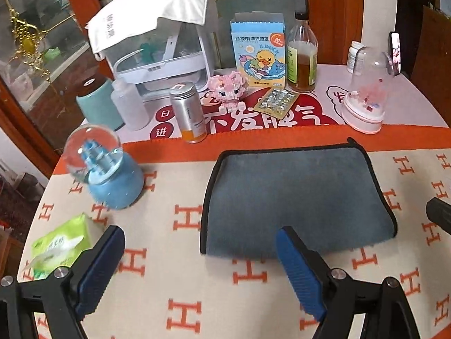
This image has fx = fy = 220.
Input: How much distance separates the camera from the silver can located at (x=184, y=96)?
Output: About 348 mm from the camera.
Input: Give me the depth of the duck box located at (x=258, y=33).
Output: The duck box located at (x=258, y=33) sits about 388 mm away.
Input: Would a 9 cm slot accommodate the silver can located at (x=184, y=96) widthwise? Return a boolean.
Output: true
